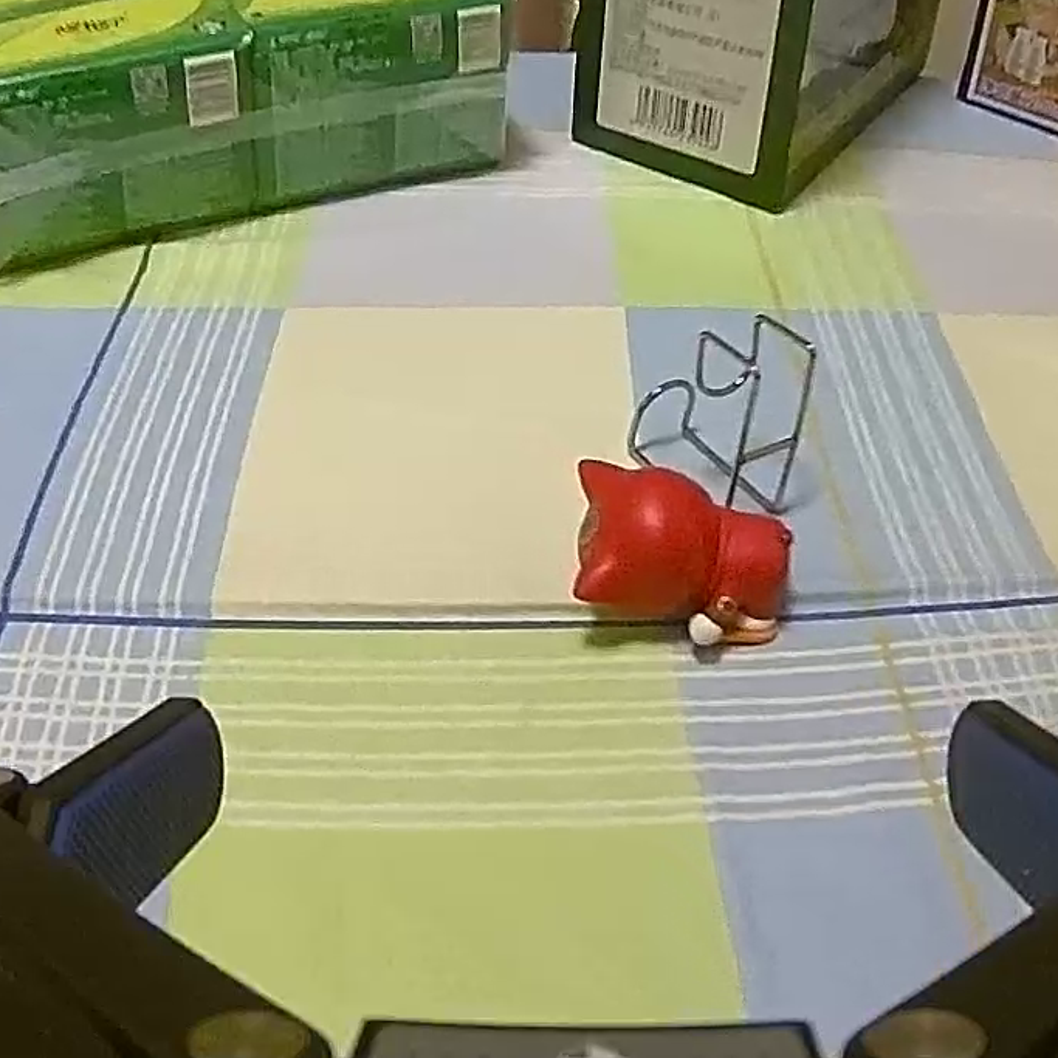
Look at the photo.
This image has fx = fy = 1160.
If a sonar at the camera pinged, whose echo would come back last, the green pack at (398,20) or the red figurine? the green pack
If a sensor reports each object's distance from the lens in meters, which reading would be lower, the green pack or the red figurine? the red figurine
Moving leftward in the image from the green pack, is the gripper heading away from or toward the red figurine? away from
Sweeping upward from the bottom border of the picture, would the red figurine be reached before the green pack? yes
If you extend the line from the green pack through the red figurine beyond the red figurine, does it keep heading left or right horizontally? right
